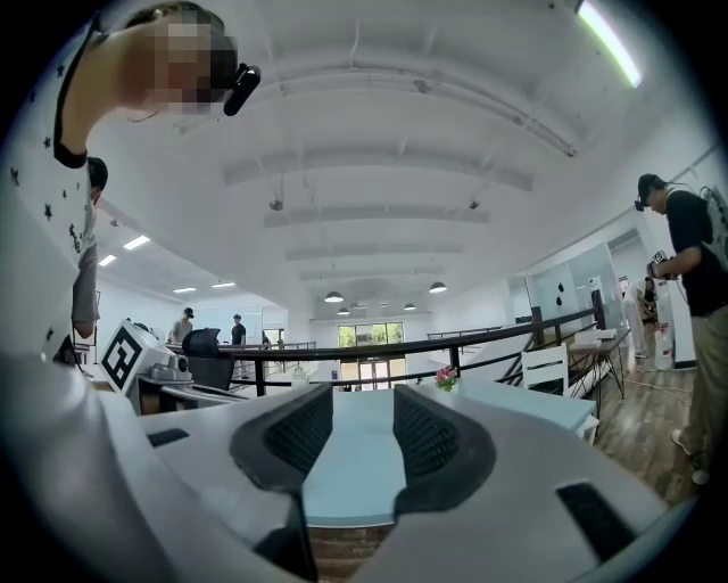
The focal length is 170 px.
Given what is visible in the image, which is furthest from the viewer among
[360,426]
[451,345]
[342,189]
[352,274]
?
[352,274]

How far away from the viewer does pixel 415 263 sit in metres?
5.82

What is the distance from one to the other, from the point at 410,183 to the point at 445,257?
3.38 meters

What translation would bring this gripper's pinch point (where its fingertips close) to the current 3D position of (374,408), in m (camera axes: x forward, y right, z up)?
(0.598, 0.062, -0.449)

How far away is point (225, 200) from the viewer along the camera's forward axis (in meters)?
2.33

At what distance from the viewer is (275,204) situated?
2050mm

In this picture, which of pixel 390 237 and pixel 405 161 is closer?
pixel 405 161

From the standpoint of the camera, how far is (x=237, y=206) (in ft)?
8.68

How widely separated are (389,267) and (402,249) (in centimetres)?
102.3

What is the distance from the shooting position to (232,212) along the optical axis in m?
2.59

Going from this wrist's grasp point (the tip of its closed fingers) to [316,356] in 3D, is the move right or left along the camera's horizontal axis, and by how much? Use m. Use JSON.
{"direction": "left", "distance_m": 0.298}

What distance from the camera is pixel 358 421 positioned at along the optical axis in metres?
0.58

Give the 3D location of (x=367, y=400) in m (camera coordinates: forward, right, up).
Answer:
(0.817, 0.027, -0.531)

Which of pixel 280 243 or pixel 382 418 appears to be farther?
pixel 280 243

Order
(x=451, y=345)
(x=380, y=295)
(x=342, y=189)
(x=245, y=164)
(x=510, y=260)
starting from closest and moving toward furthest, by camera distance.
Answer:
1. (x=451, y=345)
2. (x=245, y=164)
3. (x=342, y=189)
4. (x=510, y=260)
5. (x=380, y=295)

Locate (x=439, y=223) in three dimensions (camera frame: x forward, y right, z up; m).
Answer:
(4.012, 1.968, 1.889)

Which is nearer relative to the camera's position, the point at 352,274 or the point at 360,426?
the point at 360,426

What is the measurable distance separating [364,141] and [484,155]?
78.27 inches

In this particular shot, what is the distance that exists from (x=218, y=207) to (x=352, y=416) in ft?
11.53

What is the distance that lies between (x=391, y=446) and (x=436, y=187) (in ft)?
12.70

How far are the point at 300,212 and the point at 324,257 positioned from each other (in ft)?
5.80

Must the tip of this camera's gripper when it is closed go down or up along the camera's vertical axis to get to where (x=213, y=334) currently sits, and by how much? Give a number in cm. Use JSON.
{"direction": "down", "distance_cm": 16.4}

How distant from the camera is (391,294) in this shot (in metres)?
7.25

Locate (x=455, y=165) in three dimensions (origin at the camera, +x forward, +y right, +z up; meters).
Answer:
(2.279, 1.558, 2.214)

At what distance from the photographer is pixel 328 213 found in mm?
3519

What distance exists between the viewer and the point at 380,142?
6.552 ft

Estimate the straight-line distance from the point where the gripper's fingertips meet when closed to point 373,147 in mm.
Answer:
3002
